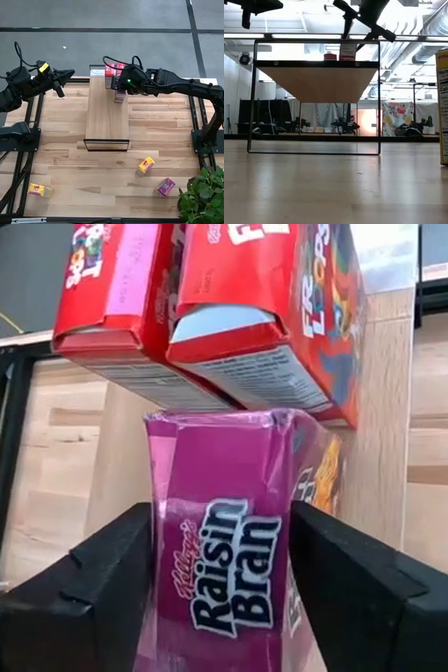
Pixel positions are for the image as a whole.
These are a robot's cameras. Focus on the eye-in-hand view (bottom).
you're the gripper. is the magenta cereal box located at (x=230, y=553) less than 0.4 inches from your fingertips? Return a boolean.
false

